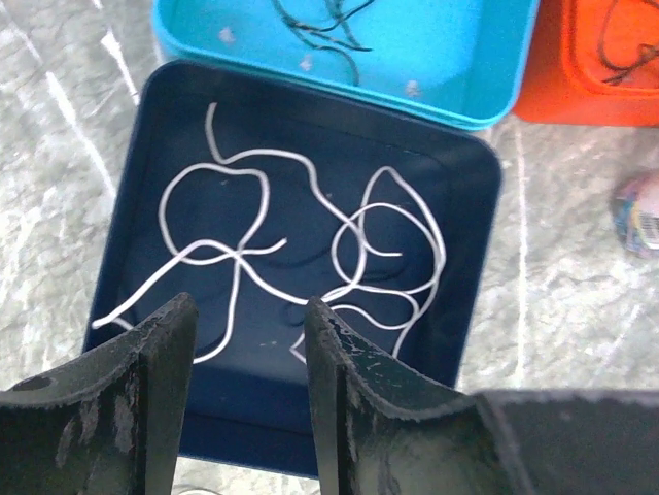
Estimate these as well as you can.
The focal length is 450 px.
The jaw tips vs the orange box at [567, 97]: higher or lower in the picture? Lower
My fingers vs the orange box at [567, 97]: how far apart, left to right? Right 17.0 centimeters
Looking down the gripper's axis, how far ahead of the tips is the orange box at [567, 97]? 13.8 centimeters
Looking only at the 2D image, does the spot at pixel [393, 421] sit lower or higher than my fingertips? Lower
